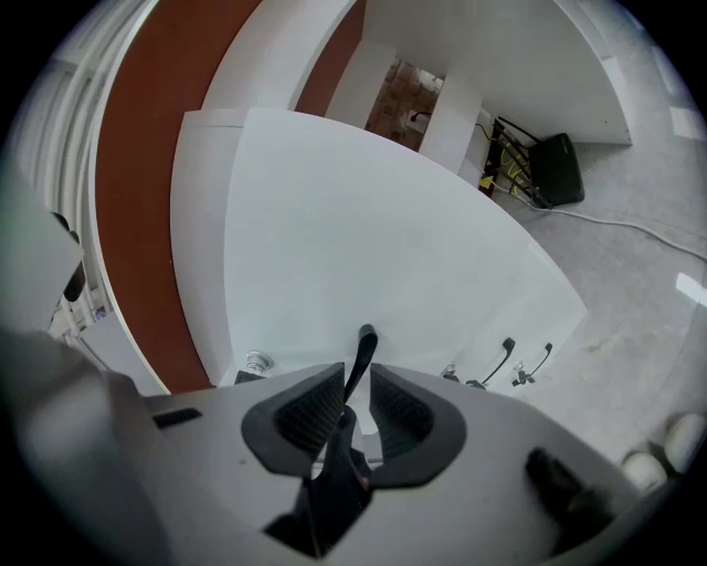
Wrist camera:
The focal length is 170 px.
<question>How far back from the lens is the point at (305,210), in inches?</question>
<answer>3.1 in.</answer>
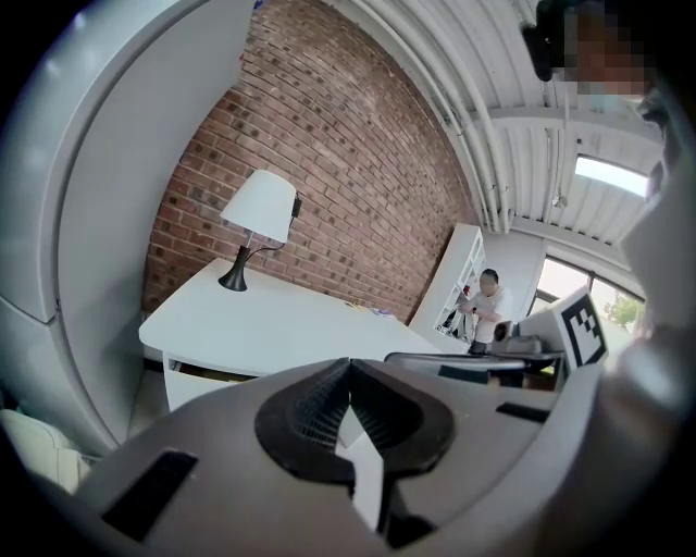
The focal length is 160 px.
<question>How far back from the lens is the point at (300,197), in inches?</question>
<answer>31.0 in.</answer>
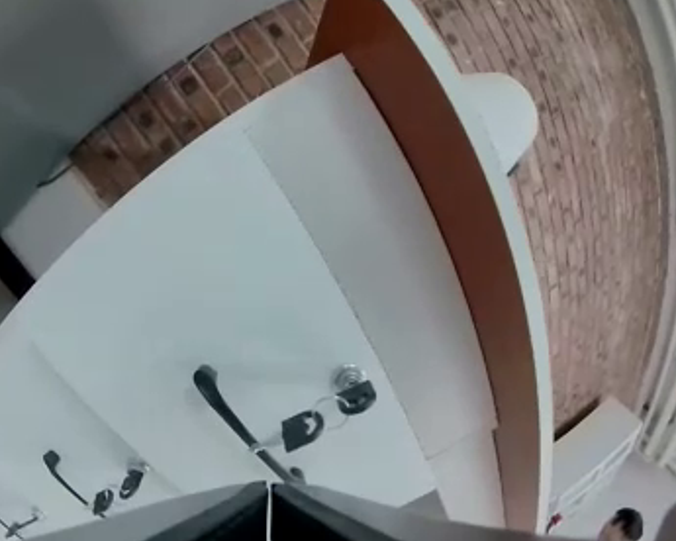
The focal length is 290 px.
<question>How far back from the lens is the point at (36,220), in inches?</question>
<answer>19.7 in.</answer>
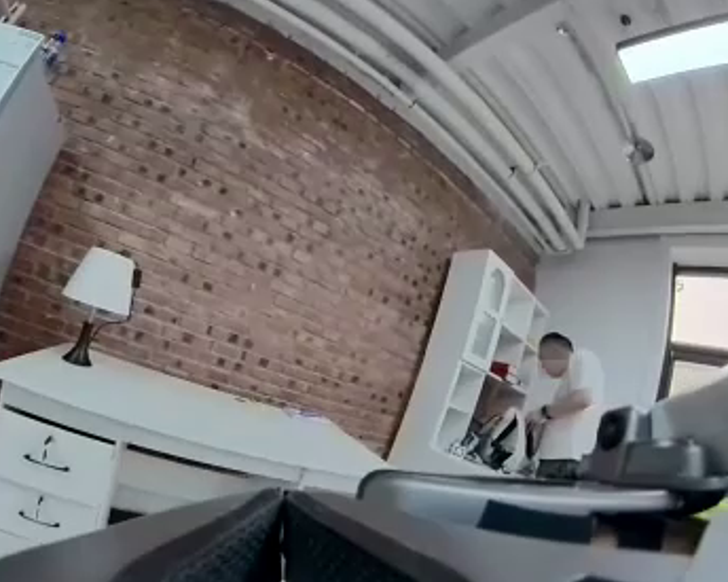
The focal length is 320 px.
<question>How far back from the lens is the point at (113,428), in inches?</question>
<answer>22.6 in.</answer>
